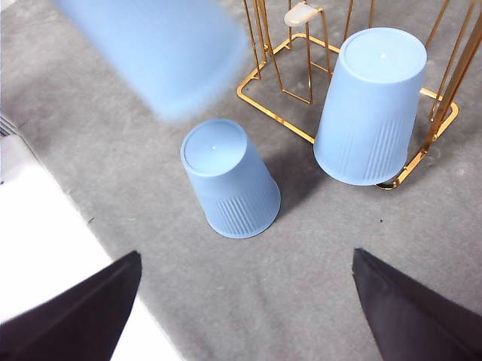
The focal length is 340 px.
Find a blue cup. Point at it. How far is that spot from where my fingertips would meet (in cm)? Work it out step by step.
Where the fingertips would meet: at (249, 260), depth ≈ 12.3 cm
Blue cup: at (236, 191), depth ≈ 27.9 cm
Ahead = object depth − fingertip depth = 27.9 − 12.3 = 15.6 cm
Right of the fingertips ≈ -0.9 cm
Down from the fingertips ≈ -2.0 cm
Total distance = √(ahead² + right² + down²) = √(15.6² + (-0.9)² + (-2.0)²) = 15.8 cm
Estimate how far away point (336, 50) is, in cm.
43.5
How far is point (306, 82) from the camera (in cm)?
42.2
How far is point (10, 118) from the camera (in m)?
0.505
